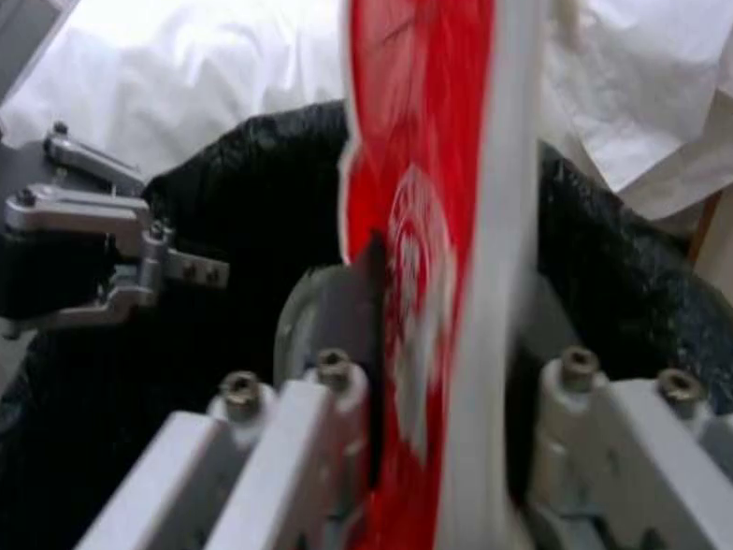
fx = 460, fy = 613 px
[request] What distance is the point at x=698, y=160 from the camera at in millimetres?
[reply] 479 mm
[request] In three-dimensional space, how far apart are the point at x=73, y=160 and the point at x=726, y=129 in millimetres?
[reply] 573 mm
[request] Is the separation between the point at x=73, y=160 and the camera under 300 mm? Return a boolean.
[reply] true
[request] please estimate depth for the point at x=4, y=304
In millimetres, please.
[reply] 185 mm
